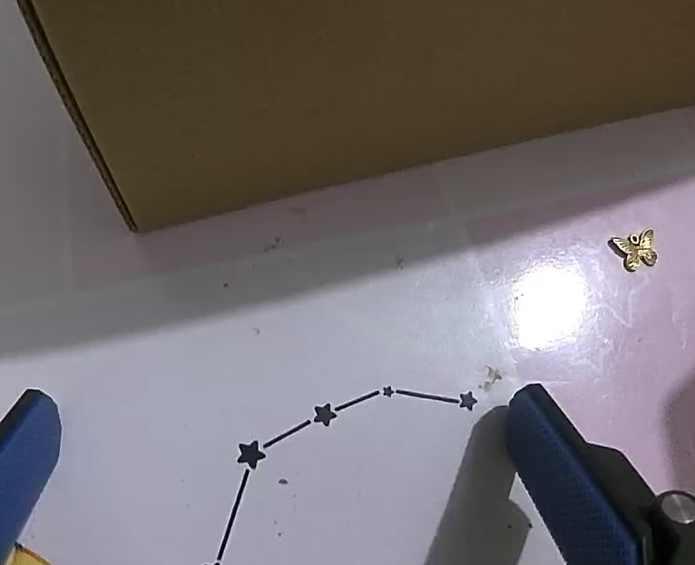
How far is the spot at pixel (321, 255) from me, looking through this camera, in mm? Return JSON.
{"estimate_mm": 132}
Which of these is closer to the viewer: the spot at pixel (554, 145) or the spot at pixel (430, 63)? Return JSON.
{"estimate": "spot at pixel (430, 63)"}
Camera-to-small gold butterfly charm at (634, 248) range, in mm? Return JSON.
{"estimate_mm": 142}
